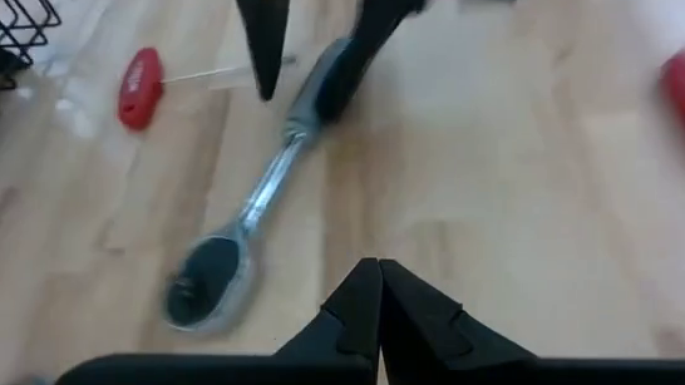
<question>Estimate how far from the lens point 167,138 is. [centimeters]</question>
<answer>Somewhere near 26.5 cm.</answer>
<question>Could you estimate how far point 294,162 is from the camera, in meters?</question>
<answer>Point 294,162 sits about 0.232 m away.</answer>
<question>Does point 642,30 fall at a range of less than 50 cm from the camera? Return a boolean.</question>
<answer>true</answer>
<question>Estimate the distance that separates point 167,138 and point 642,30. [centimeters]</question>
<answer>Around 30.1 cm, point to point.</answer>
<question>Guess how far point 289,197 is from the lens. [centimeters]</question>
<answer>That's 22.0 cm.</answer>
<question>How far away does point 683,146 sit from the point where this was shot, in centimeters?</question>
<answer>Depth: 19.7 cm.</answer>
